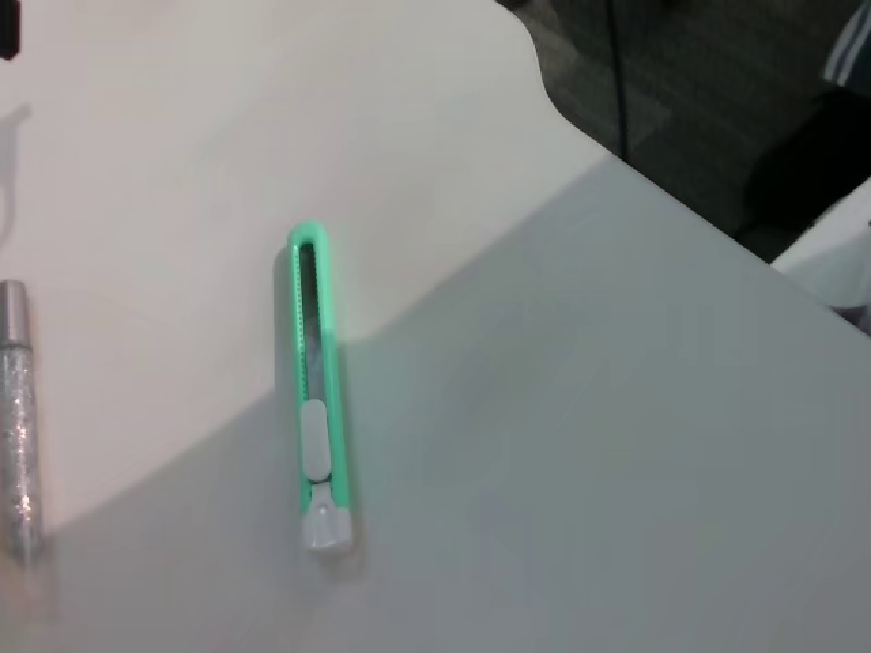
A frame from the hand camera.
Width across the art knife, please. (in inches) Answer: Something like 0.6 inches.
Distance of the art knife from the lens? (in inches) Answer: It's roughly 10.8 inches from the lens.
